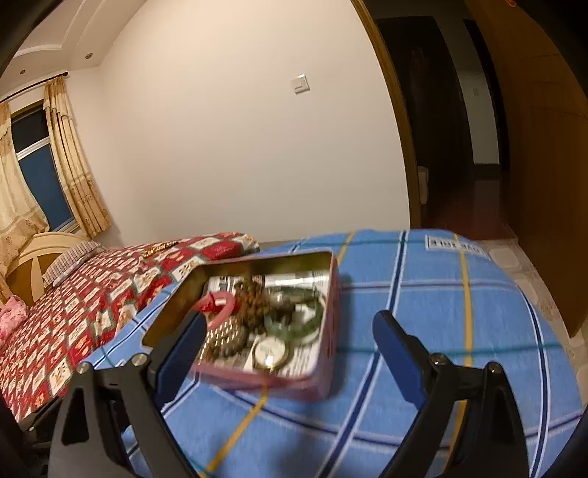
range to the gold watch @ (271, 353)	19 cm
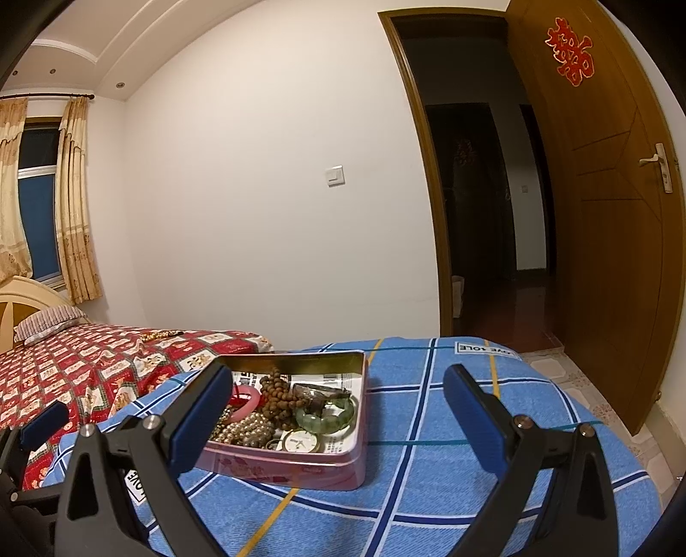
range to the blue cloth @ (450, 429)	19 cm
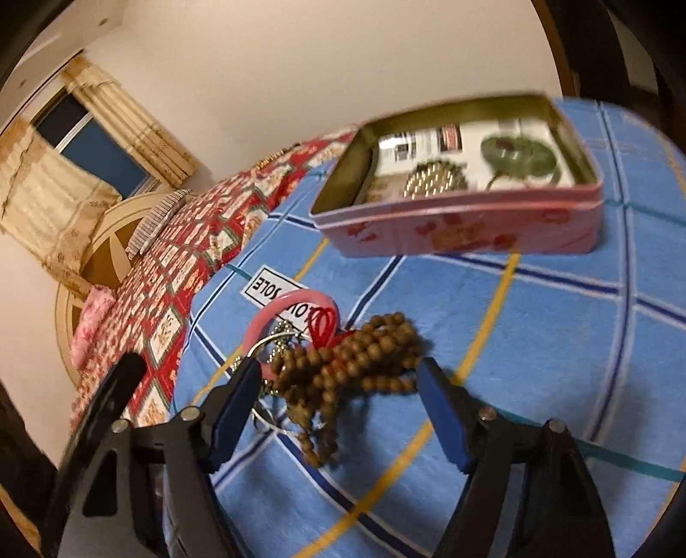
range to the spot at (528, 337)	10 cm
